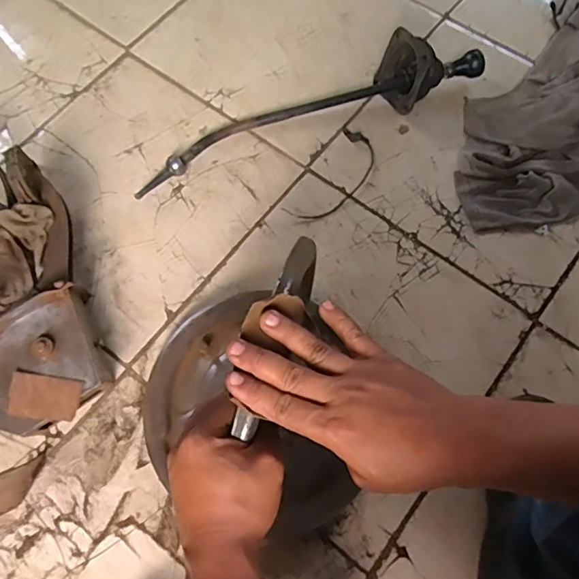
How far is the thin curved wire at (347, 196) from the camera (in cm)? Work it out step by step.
Edge pixels: (367, 137), (303, 220)
True span ≈ 16.5 cm
Span in the image = √((367 - 303)² + (220 - 137)²) = 105 px
Focal length ≈ 510 px
Depth = focal length · true span / span in the image = 510 · 16.5 / 105 = 80.1 cm
